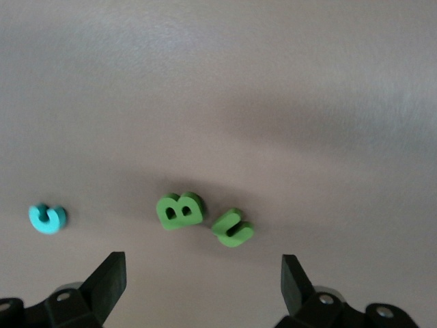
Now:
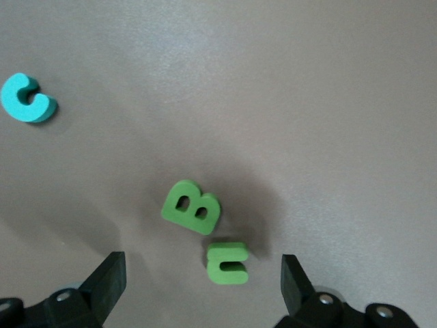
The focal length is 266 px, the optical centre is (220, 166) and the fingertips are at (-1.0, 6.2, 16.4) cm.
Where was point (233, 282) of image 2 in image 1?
[244, 239]
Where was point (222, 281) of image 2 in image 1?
[235, 242]
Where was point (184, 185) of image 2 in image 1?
[162, 201]
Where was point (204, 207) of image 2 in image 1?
[185, 206]
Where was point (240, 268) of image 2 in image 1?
[242, 226]
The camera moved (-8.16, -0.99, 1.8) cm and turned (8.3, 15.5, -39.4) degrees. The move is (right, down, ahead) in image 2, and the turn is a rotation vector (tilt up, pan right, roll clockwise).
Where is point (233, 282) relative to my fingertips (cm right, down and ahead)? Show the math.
Match in image 1: (244, 239)
Lens distortion: small
With the camera's turn undone = (244, 239) rotated by (-8.3, -15.5, 39.4) degrees = (106, 257)
Disparity in x = 106 − 233 = -127 px
Pixels from centre = 106 − 220 = -114 px
Depth = (focal length × move right − pixels from centre × move ahead) ÷ disparity = (266 × (-8.16) − (-114) × 1.8) ÷ (-127) = (-2170.56 − (-205.2)) ÷ (-127) = -1965.36 ÷ (-127) = 15.5 cm
Right of the camera = (x − centre x) × depth ÷ focal length = (233 − 220) × 15.5 ÷ 266 = 0.8 cm
Down from the camera = (y − centre y) × depth ÷ focal length = (282 − 166) × 15.5 ÷ 266 = 6.8 cm
From the fingertips = (right, down, depth) − fingertips = (0.8, 6.8, 15.5) − (-1.0, 6.2, 16.4) = (1.8, 0.6, -0.9) cm
Between the fingers? yes
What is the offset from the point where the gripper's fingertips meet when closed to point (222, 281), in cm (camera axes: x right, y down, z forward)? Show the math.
Match in image 1: (235, 242)
Lens distortion: small
With the camera's turn undone = (235, 242) rotated by (-8.3, -15.5, 39.4) degrees = (95, 254)
Disparity in x = 95 − 222 = -127 px
Pixels from centre = 95 − 220 = -125 px
Depth = (focal length × move right − pixels from centre × move ahead) ÷ disparity = (266 × (-8.16) − (-125) × 1.8) ÷ (-127) = (-2170.56 − (-225)) ÷ (-127) = -1945.56 ÷ (-127) = 15.3 cm
Right of the camera = (x − centre x) × depth ÷ focal length = (222 − 220) × 15.3 ÷ 266 = 0.1 cm
Down from the camera = (y − centre y) × depth ÷ focal length = (281 − 166) × 15.3 ÷ 266 = 6.6 cm
From the fingertips = (right, down, depth) − fingertips = (0.1, 6.6, 15.3) − (-1.0, 6.2, 16.4) = (1.1, 0.4, -1.1) cm
Between the fingers? yes
